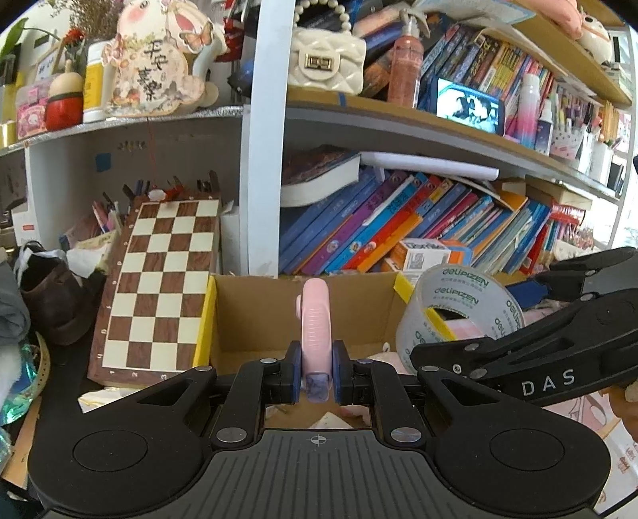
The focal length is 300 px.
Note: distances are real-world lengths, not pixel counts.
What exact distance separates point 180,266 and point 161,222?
3.47 inches

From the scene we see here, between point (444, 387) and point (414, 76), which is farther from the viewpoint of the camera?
point (414, 76)

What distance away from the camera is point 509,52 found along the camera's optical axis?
0.363 meters

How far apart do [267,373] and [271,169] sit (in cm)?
28.2

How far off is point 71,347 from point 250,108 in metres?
0.371

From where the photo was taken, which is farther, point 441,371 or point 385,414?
point 441,371

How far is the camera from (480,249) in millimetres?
534

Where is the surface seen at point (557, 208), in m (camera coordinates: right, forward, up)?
(0.607, 0.568, 0.171)

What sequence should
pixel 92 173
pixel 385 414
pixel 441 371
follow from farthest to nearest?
pixel 92 173, pixel 441 371, pixel 385 414

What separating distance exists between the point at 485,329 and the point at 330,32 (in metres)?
0.374

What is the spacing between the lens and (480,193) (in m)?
0.497

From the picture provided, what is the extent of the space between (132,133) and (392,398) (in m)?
0.703

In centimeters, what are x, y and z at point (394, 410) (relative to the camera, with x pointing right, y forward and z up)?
(1.9, 6.9, -3.4)

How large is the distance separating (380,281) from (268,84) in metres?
0.275

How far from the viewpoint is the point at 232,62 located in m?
0.388

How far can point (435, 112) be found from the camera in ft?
1.289

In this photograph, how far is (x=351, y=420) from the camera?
299mm

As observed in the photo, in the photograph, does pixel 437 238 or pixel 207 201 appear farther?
pixel 437 238

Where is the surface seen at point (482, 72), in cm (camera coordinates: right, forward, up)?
(29.4, 38.6, 36.7)

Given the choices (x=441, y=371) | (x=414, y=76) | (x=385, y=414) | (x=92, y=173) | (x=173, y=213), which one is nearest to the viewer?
(x=385, y=414)

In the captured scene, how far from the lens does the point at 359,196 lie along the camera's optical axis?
465 millimetres

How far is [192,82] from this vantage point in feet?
0.835

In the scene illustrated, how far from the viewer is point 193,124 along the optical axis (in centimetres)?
53.3
